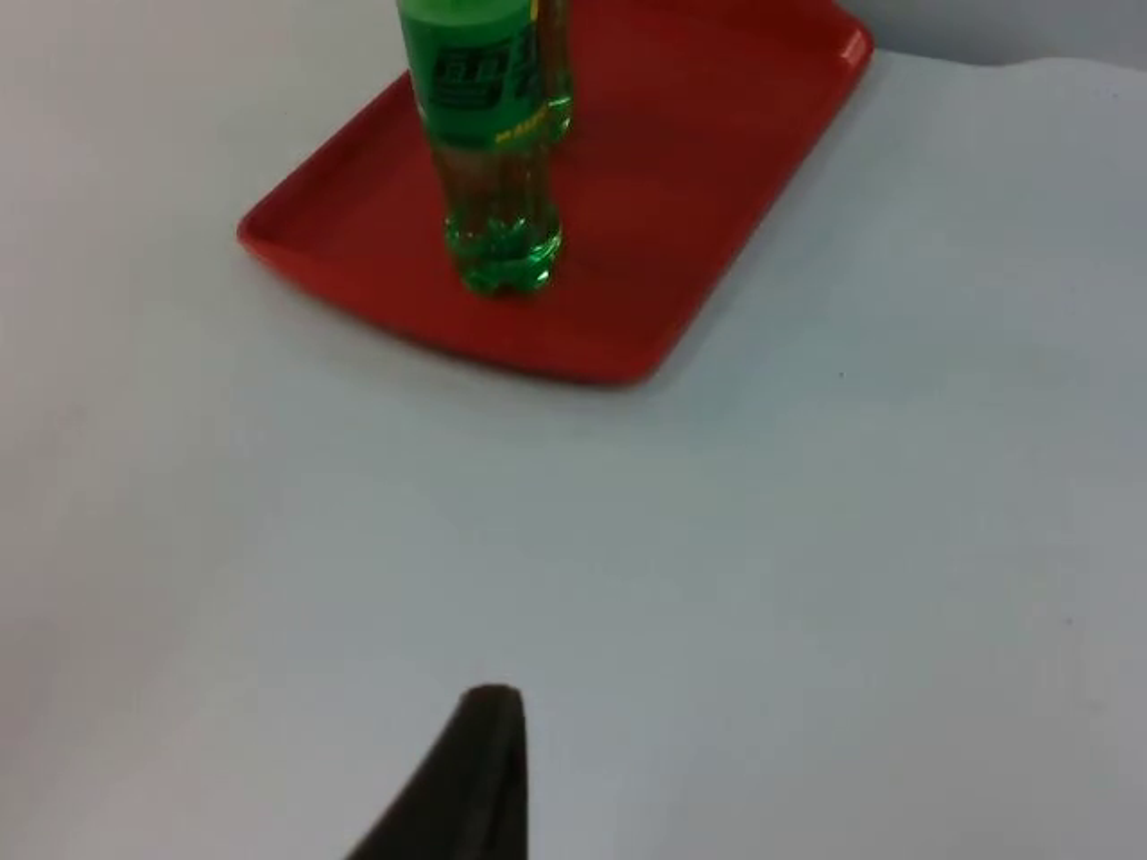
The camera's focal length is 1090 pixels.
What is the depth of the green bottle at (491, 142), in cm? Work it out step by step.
Actual size ~ 5.3 cm
Edge pixels: (433, 149), (545, 137)
Apparent size = sqrt((545 - 433)**2 + (149 - 137)**2) = 113 px
Depth = focal length * actual size / apparent size = 1090 * 5.3 / 113 = 51.1 cm
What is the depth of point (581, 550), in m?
0.470
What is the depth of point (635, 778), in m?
0.404
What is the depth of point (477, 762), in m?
0.094
